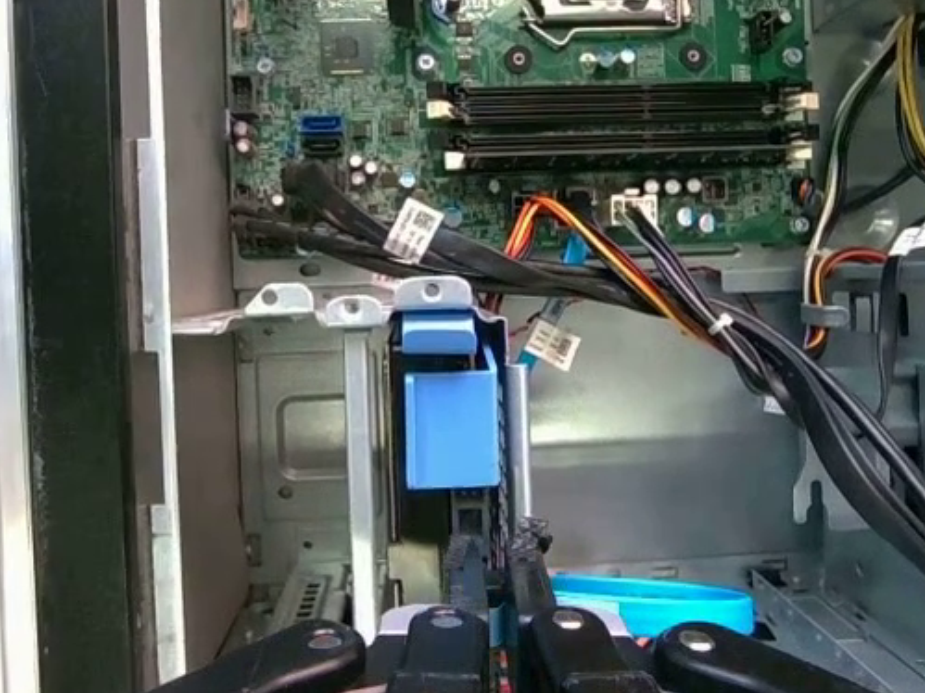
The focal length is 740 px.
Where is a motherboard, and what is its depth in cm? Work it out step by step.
Position in the image: (482, 19)
Opposite edges: (230, 39), (803, 39)
Apparent size = 803 − 230 = 573 px
Actual size ≈ 24.3 cm
Distance from the camera = focal length × actual size / apparent size = 740 × 24.3 / 573 = 31.4 cm
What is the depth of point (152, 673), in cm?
15.0
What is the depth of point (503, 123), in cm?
29.7
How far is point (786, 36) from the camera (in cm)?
31.4
